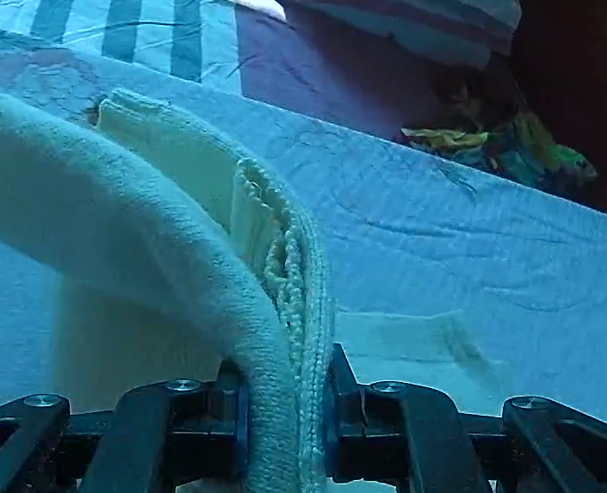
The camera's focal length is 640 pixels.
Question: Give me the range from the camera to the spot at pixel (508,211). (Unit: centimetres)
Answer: 52.3 centimetres

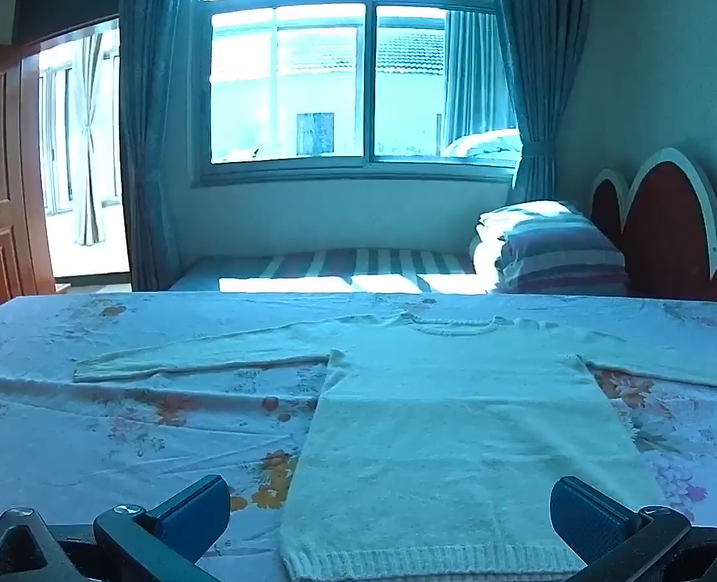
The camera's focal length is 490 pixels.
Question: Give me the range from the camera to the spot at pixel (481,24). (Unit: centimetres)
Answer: 225.2 centimetres

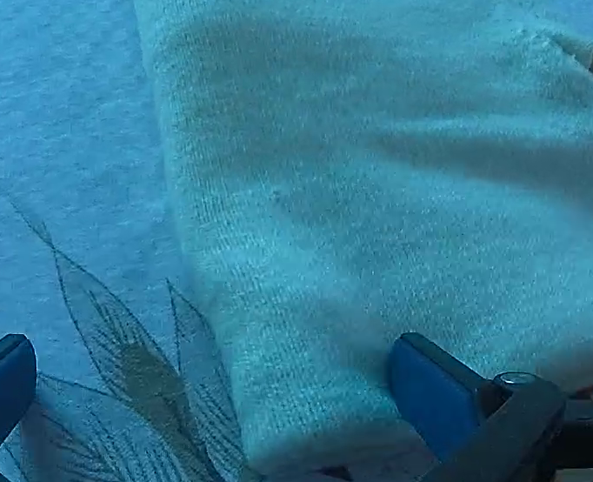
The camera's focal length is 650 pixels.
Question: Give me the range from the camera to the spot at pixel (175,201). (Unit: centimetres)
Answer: 18.0 centimetres

